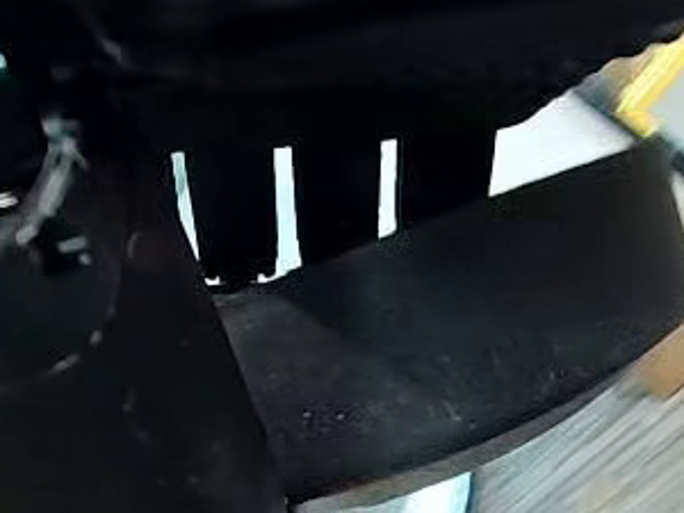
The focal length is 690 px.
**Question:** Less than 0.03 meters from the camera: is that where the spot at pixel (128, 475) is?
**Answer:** no

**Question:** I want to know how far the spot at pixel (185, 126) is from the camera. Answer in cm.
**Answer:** Roughly 6.9 centimeters from the viewpoint.

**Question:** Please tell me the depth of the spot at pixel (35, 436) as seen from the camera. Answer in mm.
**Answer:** The camera is 57 millimeters from the spot at pixel (35, 436).

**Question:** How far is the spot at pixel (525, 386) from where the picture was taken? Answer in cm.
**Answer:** About 8.0 centimeters from the camera.

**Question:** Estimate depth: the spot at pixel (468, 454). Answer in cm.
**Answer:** The camera is 7.8 centimeters from the spot at pixel (468, 454).

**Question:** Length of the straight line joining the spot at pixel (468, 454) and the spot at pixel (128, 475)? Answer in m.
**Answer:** Looks like 0.038 meters.

